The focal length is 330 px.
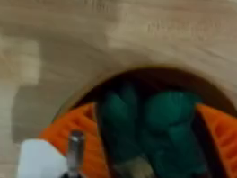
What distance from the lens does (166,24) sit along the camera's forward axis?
292mm

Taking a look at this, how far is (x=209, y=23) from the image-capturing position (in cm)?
30.7

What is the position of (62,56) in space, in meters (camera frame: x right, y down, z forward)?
(-0.047, -0.027, 0.271)

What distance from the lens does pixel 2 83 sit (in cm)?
26.8

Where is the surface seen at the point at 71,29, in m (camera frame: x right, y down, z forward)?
(-0.039, -0.049, 0.269)

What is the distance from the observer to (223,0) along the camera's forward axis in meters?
0.308

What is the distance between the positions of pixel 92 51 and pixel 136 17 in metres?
0.046

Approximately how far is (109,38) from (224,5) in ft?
0.358

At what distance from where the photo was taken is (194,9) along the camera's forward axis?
30.0cm

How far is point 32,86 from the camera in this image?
0.894 feet

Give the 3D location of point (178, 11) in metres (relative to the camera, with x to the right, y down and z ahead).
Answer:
(0.049, -0.066, 0.294)

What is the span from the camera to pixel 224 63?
0.319 meters

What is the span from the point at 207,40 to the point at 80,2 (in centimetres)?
12.0

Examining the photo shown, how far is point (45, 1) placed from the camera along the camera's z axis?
0.260 m

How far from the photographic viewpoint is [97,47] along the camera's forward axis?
278 mm
